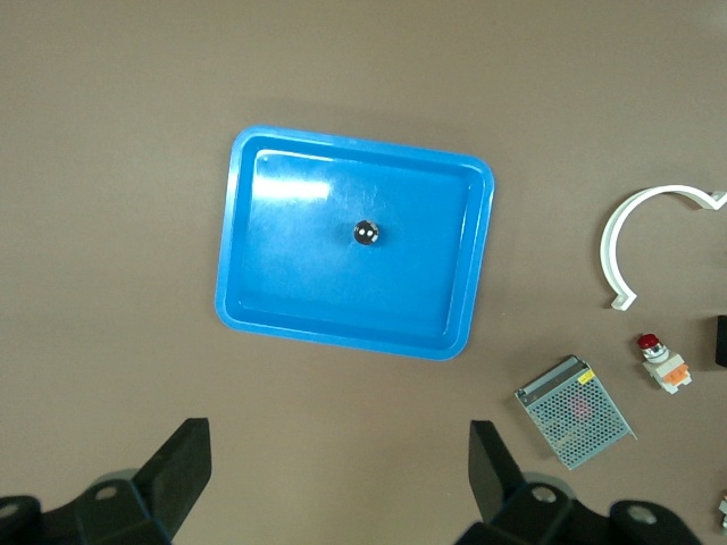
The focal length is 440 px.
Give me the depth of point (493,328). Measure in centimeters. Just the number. 60.0
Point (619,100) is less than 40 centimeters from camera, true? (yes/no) no
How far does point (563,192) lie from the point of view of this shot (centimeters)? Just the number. 58.0
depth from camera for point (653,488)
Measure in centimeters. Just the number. 62.2
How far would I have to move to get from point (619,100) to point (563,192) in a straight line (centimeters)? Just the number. 13.7
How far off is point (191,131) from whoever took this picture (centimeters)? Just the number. 57.6
